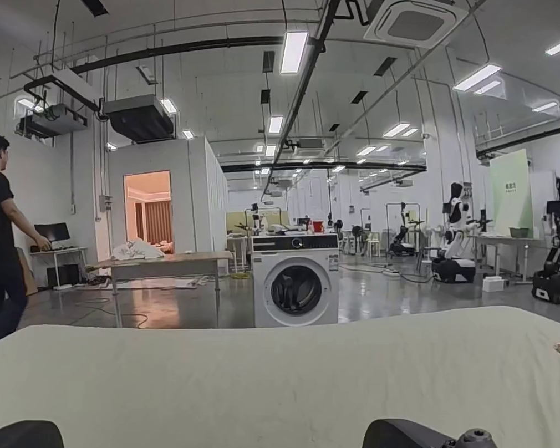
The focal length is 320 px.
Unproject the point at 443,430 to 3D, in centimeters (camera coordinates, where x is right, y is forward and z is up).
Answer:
(29.2, 40.6, -31.8)

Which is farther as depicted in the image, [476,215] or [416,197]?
[416,197]

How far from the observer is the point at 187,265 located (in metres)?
1.985

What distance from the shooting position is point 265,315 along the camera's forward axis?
6.828 ft

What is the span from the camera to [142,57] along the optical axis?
13.688ft

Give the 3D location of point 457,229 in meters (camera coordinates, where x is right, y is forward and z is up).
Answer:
(2.896, 4.683, 0.006)

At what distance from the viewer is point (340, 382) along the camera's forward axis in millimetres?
607

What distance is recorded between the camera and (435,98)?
6.811 m

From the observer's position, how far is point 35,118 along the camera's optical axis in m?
4.709

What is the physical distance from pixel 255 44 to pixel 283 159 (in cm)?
442.3

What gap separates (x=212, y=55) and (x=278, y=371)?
26.233 ft

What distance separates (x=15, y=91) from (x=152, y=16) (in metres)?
3.790

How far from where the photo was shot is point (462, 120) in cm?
675.9

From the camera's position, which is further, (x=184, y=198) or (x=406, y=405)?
(x=184, y=198)

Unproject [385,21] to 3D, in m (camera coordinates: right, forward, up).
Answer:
(1.358, 3.239, 2.438)

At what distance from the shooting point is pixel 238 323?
2.941 metres

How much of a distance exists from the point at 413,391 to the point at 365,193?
830.4 cm

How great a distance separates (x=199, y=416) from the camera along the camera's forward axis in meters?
0.471

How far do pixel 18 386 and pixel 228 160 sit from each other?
8.899 meters

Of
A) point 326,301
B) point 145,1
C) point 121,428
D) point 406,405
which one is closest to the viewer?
point 121,428

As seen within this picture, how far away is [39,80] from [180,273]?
183.57 inches

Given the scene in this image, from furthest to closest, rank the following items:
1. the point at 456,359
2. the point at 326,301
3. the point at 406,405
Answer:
the point at 326,301 > the point at 456,359 > the point at 406,405
